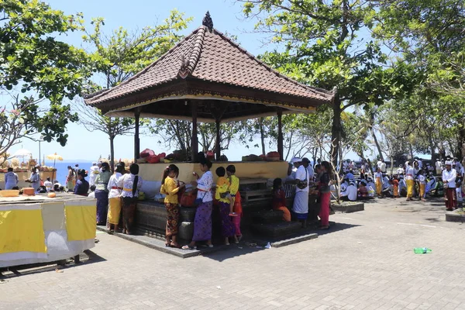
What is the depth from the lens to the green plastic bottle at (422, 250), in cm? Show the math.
Edge pixels: (413, 250), (431, 250)
True span across the line of sight ≈ 35.7 cm
Span in pixels = 431 − 413 = 18 px
Focal length ≈ 360 px
Depth = focal length × true span / span in pixels = 360 × 35.7 / 18 = 714.0 cm
